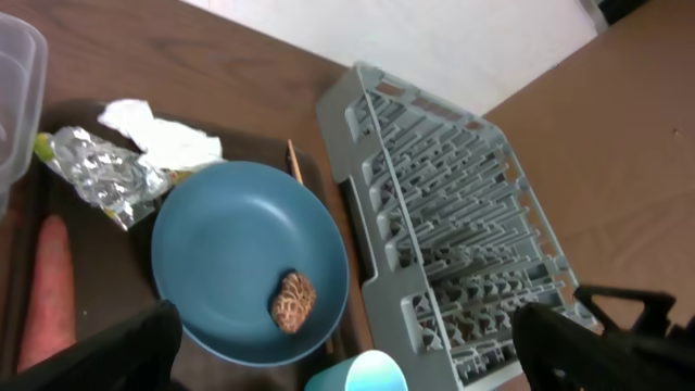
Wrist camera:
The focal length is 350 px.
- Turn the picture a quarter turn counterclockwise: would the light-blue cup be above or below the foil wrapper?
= above
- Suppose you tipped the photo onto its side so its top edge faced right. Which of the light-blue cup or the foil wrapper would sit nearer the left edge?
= the light-blue cup
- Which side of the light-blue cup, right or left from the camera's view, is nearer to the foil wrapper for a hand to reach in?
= left
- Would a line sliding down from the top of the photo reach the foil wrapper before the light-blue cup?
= yes
